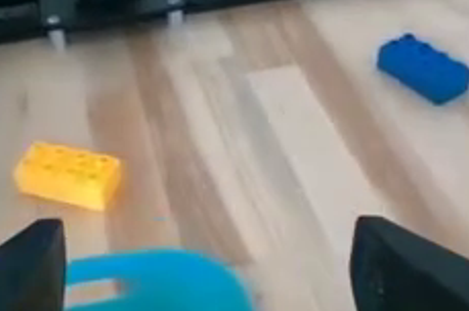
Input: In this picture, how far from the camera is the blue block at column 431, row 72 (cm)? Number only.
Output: 49.0
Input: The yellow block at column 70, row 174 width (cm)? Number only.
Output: 3.7
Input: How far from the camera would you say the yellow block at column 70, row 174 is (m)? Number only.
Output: 0.430
